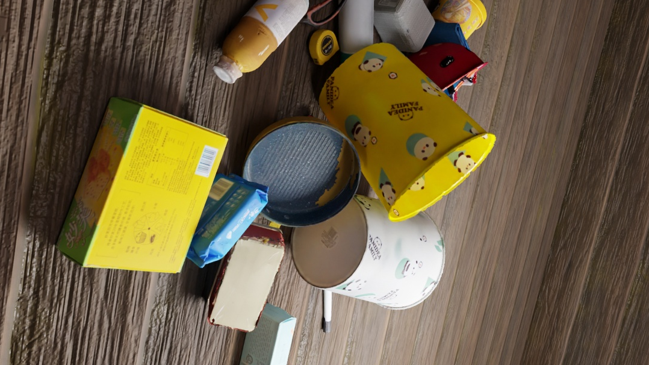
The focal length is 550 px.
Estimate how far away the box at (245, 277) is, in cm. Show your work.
Edge pixels: (265, 225), (226, 327)
True span ≈ 17.6 cm
Apparent span = √((265 - 226)² + (327 - 225)²) = 109 px
Distance = focal length × true span / apparent span = 550 × 17.6 / 109 = 88.8 cm
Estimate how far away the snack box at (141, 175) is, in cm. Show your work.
Edge pixels: (168, 113), (110, 269)
True span ≈ 22.3 cm
Apparent span = √((168 - 110)² + (269 - 113)²) = 166 px
Distance = focal length × true span / apparent span = 550 × 22.3 / 166 = 73.9 cm
